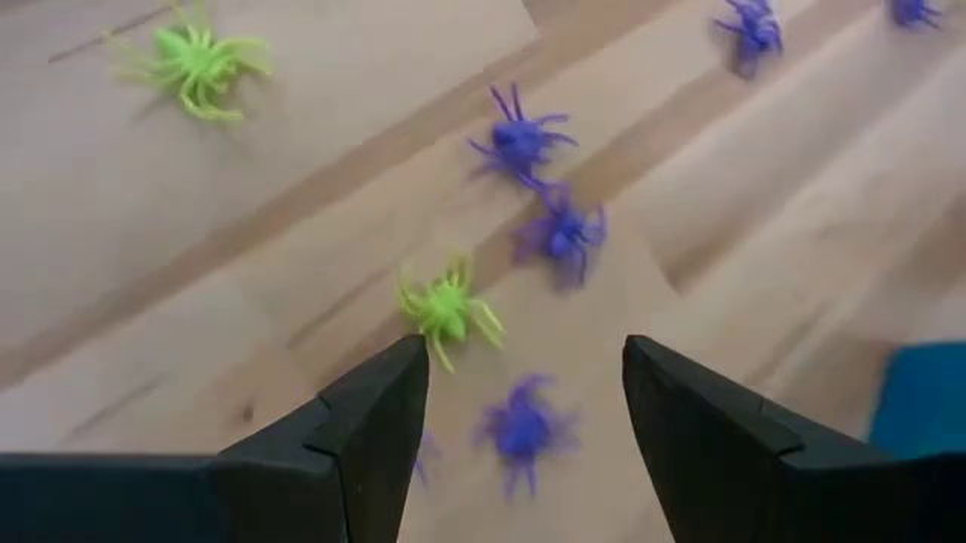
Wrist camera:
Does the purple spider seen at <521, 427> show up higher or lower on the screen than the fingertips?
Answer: lower
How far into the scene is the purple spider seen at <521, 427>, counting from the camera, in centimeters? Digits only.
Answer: 14.6
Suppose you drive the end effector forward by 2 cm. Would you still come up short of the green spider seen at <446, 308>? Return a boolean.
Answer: true
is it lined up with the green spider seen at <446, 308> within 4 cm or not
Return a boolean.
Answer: true
